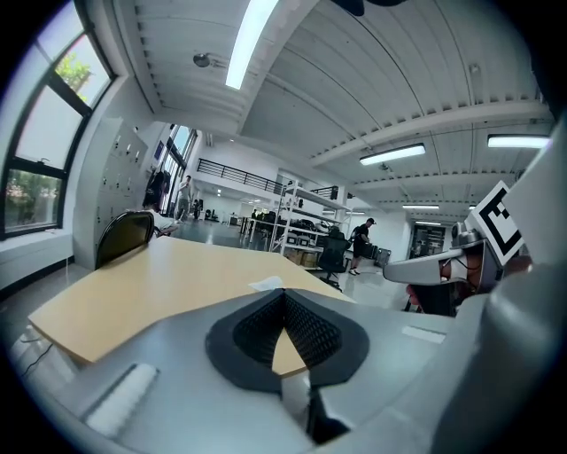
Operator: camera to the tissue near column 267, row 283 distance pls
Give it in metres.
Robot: 0.37
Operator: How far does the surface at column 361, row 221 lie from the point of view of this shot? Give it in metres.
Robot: 5.52
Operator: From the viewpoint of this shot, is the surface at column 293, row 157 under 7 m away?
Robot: yes
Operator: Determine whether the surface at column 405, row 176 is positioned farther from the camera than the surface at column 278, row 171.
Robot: no
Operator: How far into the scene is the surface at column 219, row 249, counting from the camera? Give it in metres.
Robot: 0.89
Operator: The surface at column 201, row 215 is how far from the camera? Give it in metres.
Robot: 4.72
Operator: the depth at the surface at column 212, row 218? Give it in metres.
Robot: 4.91
